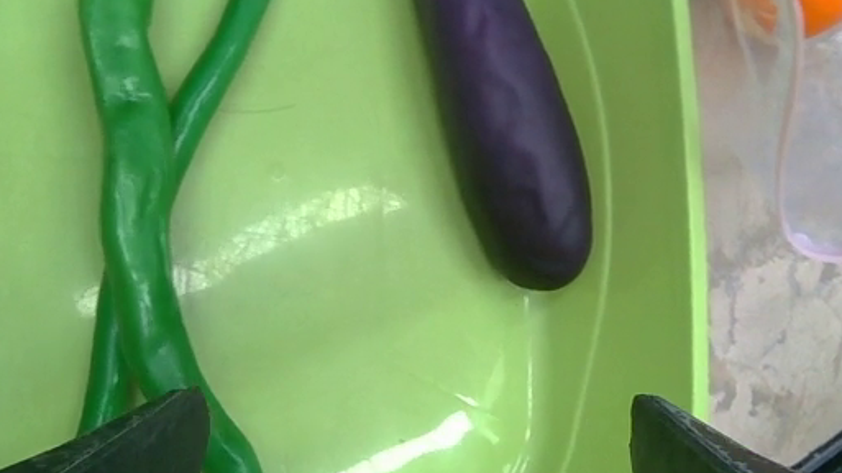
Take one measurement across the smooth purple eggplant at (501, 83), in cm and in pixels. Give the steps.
Real size ≈ 4.8 cm
Opposite edges: (437, 103), (551, 69)
Apparent size = √((551 − 437)² + (103 − 69)²) = 119 px
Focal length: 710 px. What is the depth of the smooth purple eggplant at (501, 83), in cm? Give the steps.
Depth = focal length × real size / apparent size = 710 × 4.8 / 119 = 28.6 cm
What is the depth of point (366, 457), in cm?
28.2
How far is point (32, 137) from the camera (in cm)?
23.3
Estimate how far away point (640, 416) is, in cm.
13.8
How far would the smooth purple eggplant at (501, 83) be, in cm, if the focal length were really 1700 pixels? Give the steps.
Depth = focal length × real size / apparent size = 1700 × 4.8 / 119 = 68.6 cm
